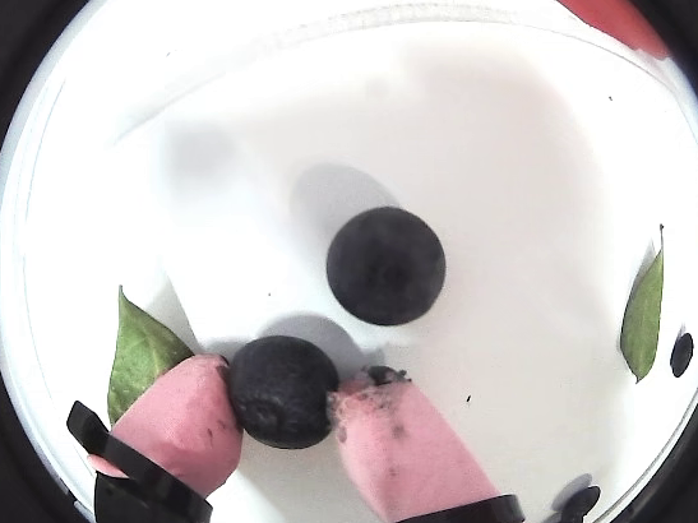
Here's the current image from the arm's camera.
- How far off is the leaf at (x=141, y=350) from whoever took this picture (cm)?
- Depth: 11.3 cm.
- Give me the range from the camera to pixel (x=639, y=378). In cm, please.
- I'd say 13.0 cm.
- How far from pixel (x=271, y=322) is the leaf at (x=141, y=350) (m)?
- Looks like 0.036 m.
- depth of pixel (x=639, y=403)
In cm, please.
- Close to 13.0 cm.
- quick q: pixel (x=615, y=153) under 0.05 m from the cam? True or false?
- False.
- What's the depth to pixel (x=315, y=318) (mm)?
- The depth is 118 mm.
